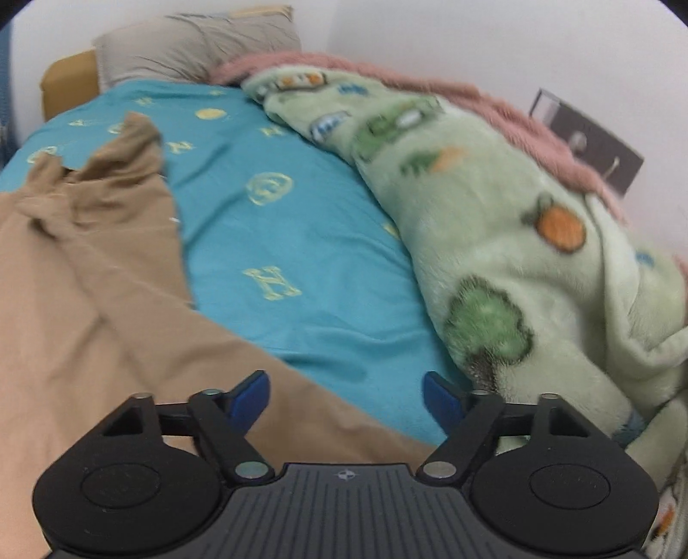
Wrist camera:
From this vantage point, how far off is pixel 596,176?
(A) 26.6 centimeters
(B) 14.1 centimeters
A
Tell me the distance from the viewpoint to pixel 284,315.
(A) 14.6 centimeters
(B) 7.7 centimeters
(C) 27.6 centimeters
C
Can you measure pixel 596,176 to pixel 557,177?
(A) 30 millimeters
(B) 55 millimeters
B
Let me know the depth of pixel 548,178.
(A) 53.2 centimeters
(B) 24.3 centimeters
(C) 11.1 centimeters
B
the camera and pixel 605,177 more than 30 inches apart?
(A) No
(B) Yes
A
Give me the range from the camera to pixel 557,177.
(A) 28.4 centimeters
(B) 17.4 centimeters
A
